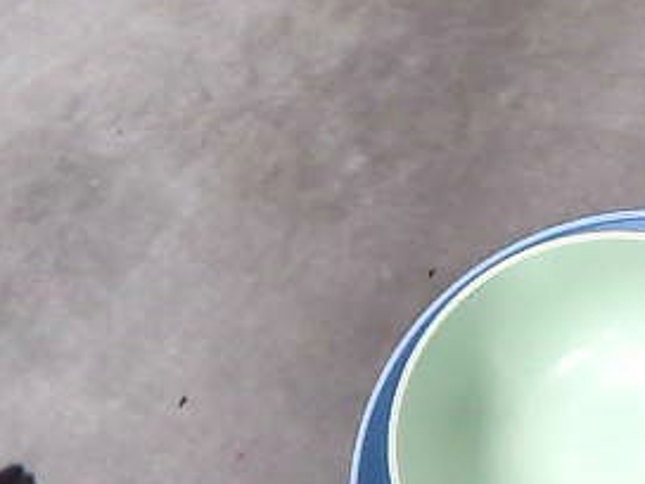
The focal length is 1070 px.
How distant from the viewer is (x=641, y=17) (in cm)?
48.2

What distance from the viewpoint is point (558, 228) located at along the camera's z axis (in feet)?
1.367

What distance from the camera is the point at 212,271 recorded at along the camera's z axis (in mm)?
503

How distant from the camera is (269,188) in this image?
519 mm

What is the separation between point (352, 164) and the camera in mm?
504

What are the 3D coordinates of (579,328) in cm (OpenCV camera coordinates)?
(9.4, 3.2, 38.5)

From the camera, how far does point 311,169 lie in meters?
0.513

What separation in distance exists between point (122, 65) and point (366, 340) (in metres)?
0.257

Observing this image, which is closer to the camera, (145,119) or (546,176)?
(546,176)

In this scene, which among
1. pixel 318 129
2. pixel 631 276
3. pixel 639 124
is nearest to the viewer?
pixel 631 276

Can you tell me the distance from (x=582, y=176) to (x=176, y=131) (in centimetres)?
22.4

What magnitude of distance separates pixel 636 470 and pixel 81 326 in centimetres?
27.2

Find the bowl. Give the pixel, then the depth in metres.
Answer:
[605,430], 0.380 metres

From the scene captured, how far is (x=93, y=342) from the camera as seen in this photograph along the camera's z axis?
20.09 inches

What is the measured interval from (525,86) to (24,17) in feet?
1.129

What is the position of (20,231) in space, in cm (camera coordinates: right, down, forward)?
(-15.6, -0.6, 57.4)

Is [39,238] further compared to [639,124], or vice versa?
[39,238]

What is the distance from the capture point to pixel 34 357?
521 millimetres
